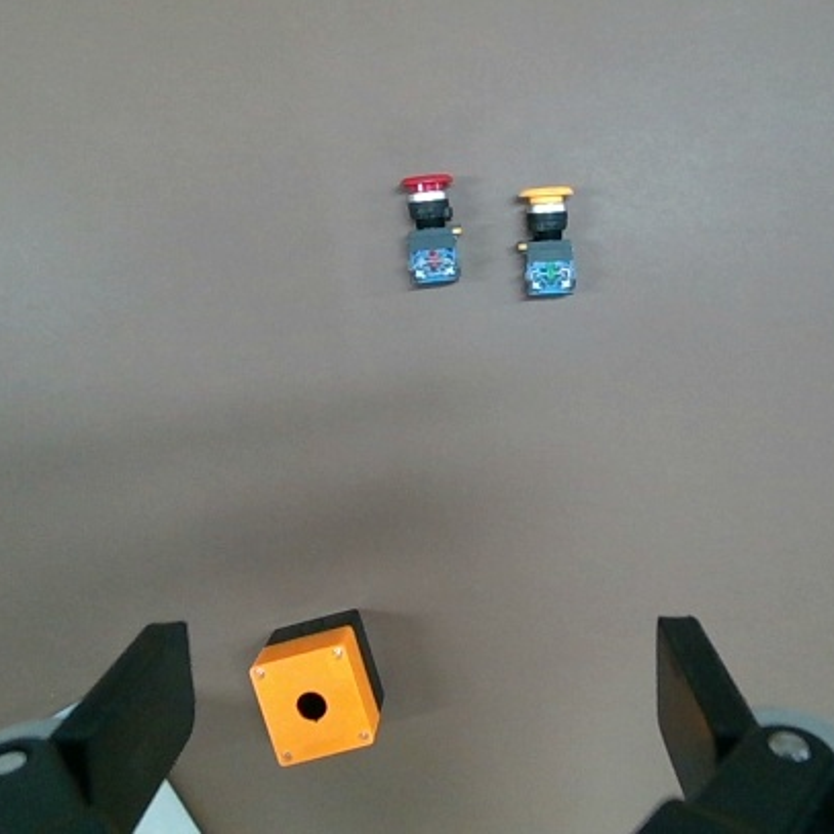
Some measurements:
Query: Euclidean distance, fingertips → the red-capped button? Report lengths in millimetres.
Result: 426
